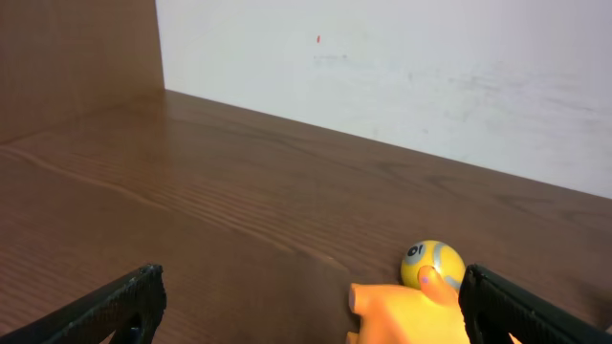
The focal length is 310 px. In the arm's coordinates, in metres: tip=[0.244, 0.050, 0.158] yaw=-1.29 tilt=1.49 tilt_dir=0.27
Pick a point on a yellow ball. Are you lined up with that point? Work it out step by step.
Yellow ball: at (430, 252)
Going straight down, the gripper lands: below the image
Error right in the image ~ 0.128 m
Error up in the image ~ 0.141 m
Image right, in the arm's axes = (cos(yaw), sin(yaw)) = (cos(-1.29), sin(-1.29)) = (0.277, -0.961)
Image up, in the arm's axes = (-sin(yaw), cos(yaw)) = (0.961, 0.277)
Move = error right * image right + error up * image up = 0.128 * (0.277, -0.961) + 0.141 * (0.961, 0.277) = (0.171, -0.084) m
Target = tip + move = (0.244, 0.050) + (0.171, -0.084) = (0.415, -0.034) m
Distance to move = sqrt(0.171**2 + (-0.084)**2) = 0.191 m
Lined up (within 0.02 m)? 0.191 >= 0.02, so no
